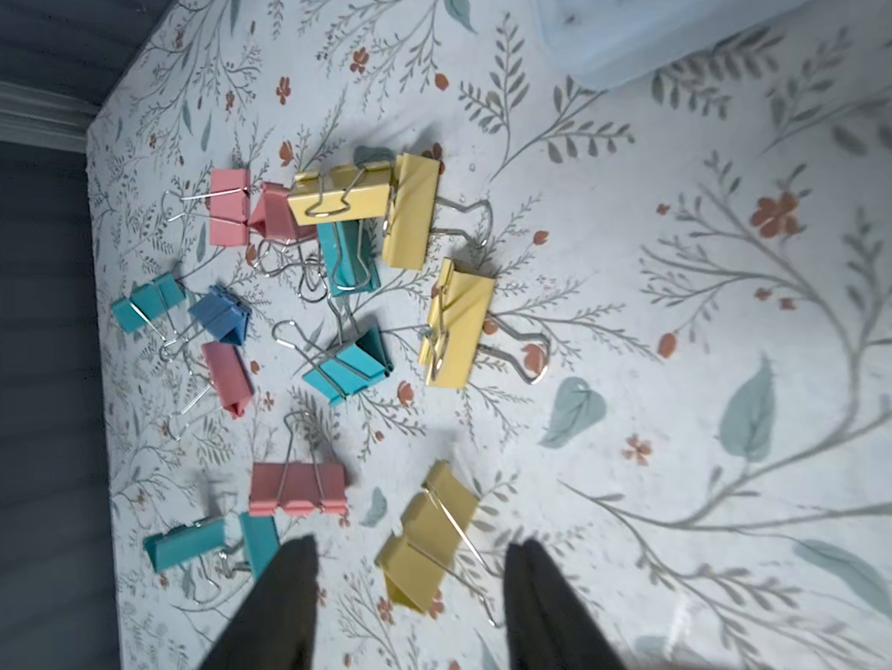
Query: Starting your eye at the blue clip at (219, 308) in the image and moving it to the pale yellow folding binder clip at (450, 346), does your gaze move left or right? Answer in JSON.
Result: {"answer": "right"}
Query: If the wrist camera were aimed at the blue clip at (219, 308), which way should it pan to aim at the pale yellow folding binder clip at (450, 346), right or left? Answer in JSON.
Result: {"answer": "right"}
